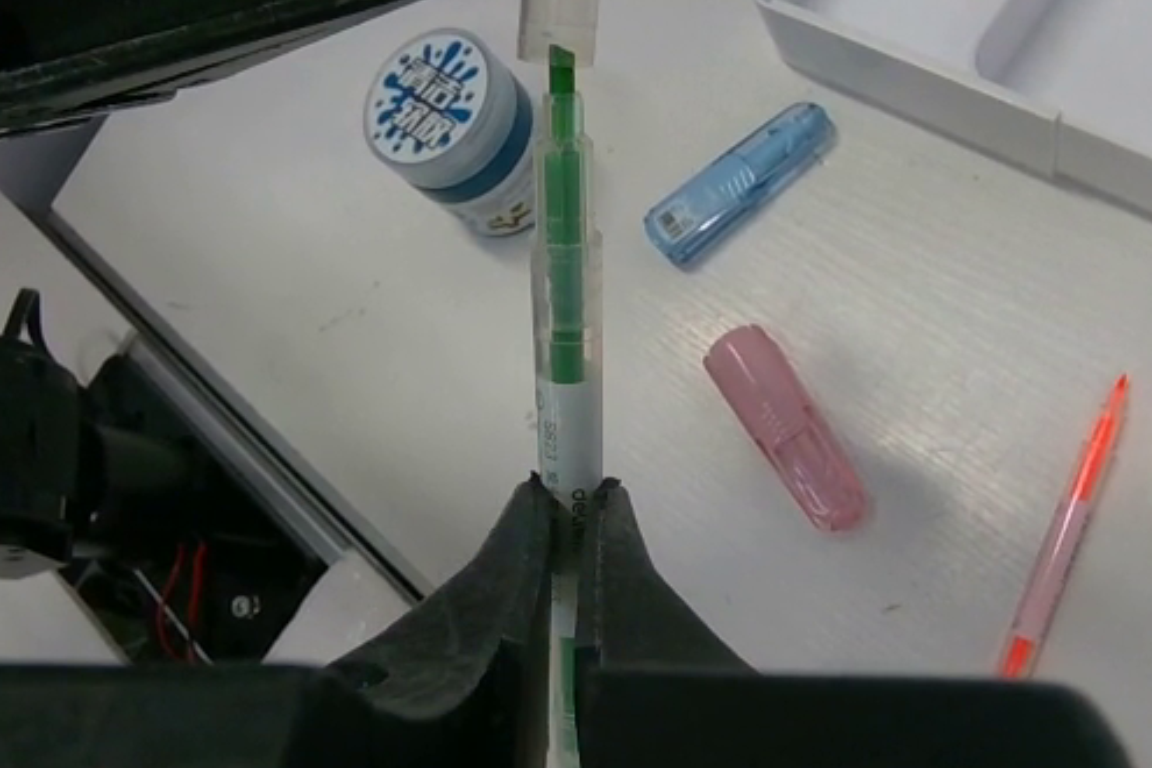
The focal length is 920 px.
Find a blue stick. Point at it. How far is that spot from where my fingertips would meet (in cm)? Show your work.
Where the fingertips would meet: pixel (573, 509), depth ≈ 14.9 cm
Blue stick: pixel (741, 182), depth ≈ 36.6 cm
Forward = object depth − fingertip depth = 36.6 − 14.9 = 21.7 cm
Right of the fingertips ≈ 5.9 cm
Down from the fingertips ≈ -10.3 cm
Distance = √(forward² + right² + down²) = √(21.7² + 5.9² + (-10.3)²) = 24.7 cm
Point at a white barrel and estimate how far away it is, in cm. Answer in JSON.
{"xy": [571, 431], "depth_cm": 13.4}
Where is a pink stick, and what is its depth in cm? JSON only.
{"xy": [787, 429], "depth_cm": 33.3}
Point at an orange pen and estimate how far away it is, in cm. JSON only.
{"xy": [1067, 529], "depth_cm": 29.4}
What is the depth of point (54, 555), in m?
0.370
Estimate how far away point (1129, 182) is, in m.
0.298
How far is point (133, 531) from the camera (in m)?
0.413
